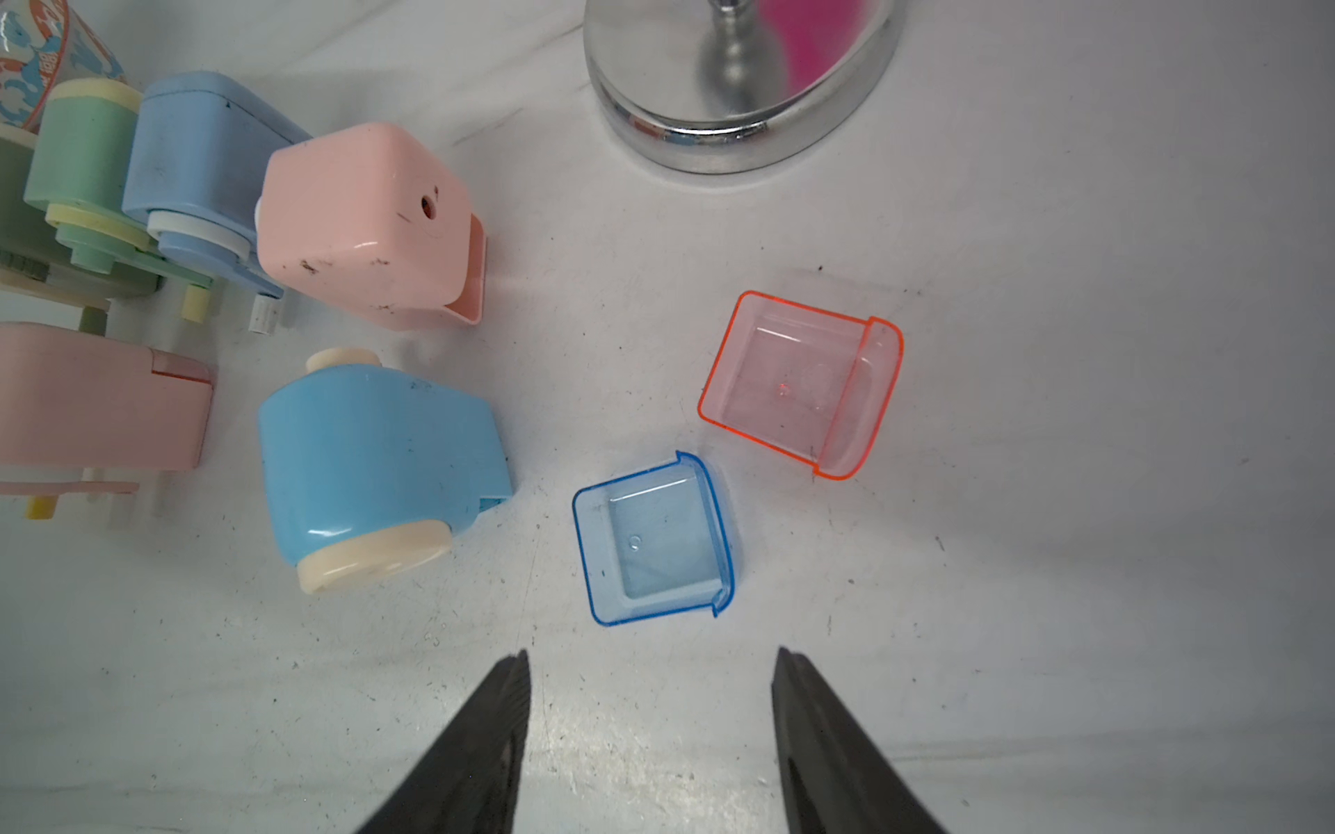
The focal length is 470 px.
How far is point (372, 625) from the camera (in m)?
0.233
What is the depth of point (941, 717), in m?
0.171
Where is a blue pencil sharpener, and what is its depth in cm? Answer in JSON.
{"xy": [377, 456], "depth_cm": 15.8}
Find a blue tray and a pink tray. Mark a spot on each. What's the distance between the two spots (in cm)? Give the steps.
Blue tray: pixel (655, 536), depth ~ 20.6 cm
Pink tray: pixel (801, 383), depth ~ 20.1 cm
Offset in the image plane ~ 8.8 cm
Depth offset = 20.6 - 20.1 = 0.5 cm
Distance = sqrt(offset in the image plane**2 + depth offset**2) = sqrt(8.8**2 + 0.5**2) = 8.8 cm
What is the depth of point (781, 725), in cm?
9.5
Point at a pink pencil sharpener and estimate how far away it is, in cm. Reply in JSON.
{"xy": [366, 217], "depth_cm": 17.1}
